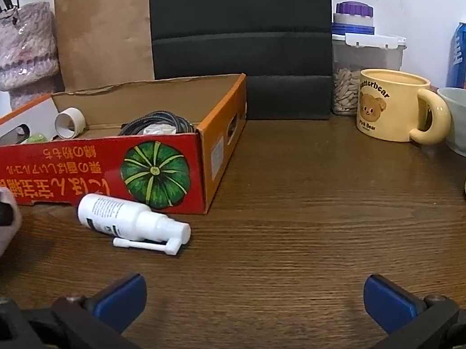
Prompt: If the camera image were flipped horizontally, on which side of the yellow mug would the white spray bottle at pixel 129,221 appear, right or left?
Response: right

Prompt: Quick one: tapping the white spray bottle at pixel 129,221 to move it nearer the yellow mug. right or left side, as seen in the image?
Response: left

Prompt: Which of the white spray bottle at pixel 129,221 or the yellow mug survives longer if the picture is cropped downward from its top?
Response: the white spray bottle

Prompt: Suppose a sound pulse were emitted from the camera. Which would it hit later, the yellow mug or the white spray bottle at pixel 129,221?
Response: the yellow mug

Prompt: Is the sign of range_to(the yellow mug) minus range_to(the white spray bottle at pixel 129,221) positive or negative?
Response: positive

